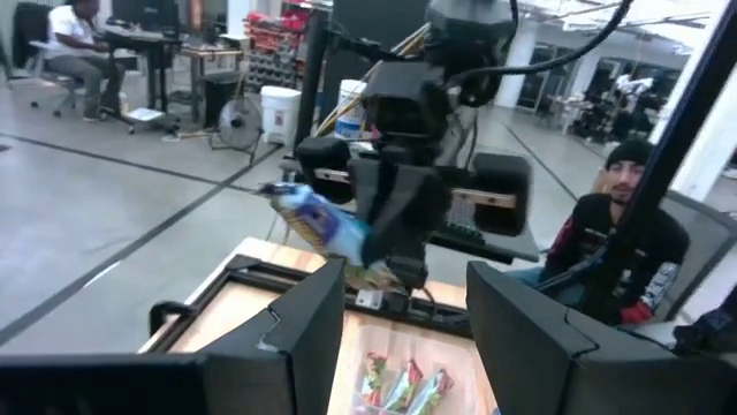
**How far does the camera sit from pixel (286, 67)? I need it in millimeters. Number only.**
4417

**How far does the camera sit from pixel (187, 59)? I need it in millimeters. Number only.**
4078

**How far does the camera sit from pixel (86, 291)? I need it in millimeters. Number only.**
1798

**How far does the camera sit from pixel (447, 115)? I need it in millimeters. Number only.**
279

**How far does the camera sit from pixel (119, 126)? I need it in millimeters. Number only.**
3838

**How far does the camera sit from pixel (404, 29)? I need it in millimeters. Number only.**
2491

